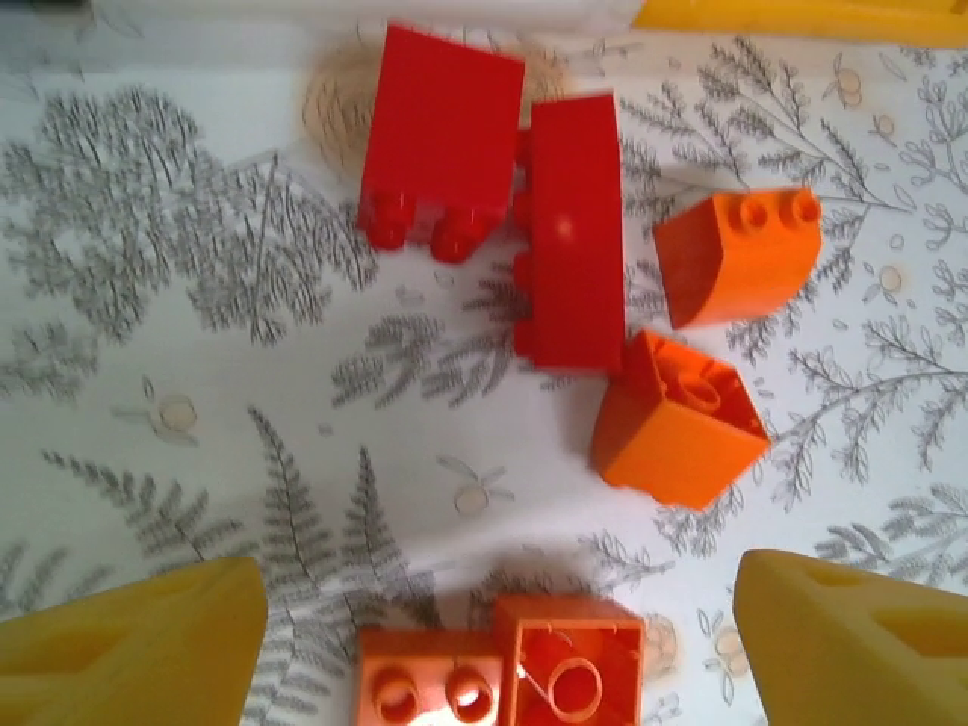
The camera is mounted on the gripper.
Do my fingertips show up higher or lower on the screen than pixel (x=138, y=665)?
higher

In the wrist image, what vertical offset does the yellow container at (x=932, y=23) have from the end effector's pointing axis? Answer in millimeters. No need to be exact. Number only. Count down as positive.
-87

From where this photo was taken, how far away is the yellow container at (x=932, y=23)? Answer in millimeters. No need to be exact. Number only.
170

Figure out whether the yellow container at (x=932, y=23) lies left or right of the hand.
right

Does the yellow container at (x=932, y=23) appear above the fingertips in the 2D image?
yes

